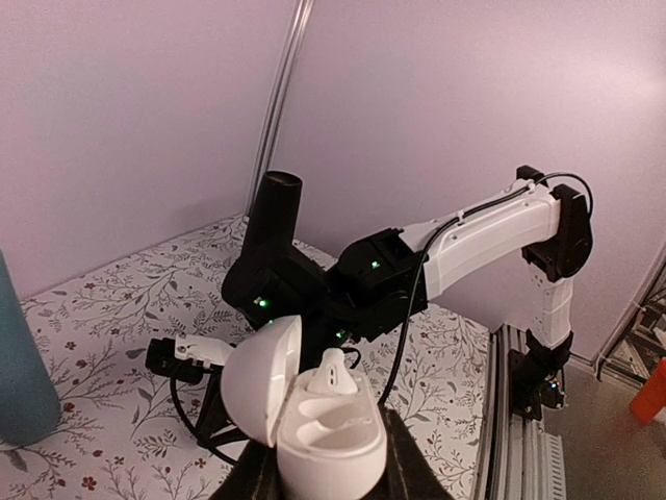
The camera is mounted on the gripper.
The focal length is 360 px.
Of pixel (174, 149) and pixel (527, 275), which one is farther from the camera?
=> It would be pixel (527, 275).
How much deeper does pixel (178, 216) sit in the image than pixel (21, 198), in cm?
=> Just about 35.5 cm.
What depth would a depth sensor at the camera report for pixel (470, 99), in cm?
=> Maybe 67.3 cm.
